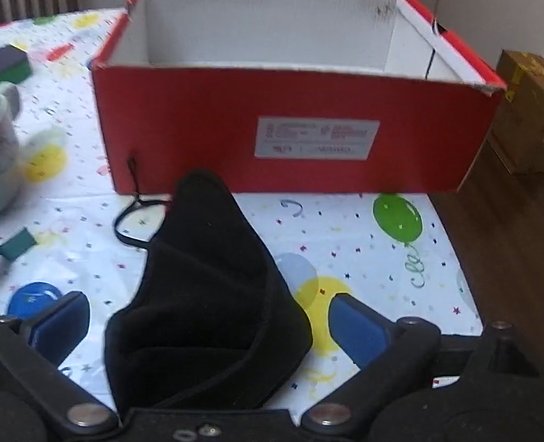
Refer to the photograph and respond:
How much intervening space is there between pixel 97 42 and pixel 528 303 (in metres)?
1.379

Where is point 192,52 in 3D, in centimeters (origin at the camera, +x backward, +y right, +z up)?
(-40.7, -8.2, 18.1)

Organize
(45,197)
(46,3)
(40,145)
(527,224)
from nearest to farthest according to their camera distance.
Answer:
(45,197)
(40,145)
(46,3)
(527,224)

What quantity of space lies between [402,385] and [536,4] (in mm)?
2089

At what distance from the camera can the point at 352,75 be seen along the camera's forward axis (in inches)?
8.72

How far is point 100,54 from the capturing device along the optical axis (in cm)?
21.6

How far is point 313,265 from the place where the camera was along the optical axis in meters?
0.264

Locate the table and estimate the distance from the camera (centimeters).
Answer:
(357,245), 27.9 centimeters

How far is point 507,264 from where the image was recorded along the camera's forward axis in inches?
49.05

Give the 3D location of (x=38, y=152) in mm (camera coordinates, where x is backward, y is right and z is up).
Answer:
(-307, -200, 59)

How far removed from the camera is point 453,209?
4.550ft

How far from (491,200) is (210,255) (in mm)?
1506

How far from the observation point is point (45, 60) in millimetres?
413

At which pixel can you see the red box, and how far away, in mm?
(297, 135), 256 mm

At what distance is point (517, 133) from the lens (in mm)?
1480

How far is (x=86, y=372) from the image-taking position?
0.648 feet

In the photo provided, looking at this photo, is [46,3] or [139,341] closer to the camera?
[139,341]

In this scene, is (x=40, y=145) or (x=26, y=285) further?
(x=40, y=145)

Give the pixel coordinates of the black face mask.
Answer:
(209, 294)

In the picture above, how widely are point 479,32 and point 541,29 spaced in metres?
0.461
